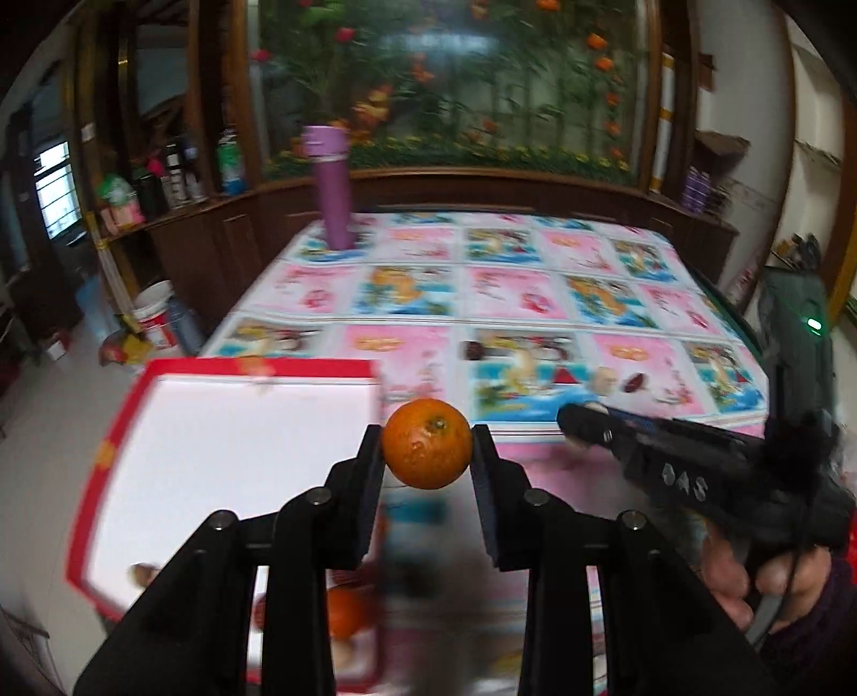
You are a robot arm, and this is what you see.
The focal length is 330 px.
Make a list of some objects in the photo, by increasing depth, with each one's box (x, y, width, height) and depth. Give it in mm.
purple tumbler: [302, 126, 52, 124]; 419 mm
green bottle: [217, 128, 30, 67]; 1049 mm
white bucket: [133, 281, 44, 69]; 1294 mm

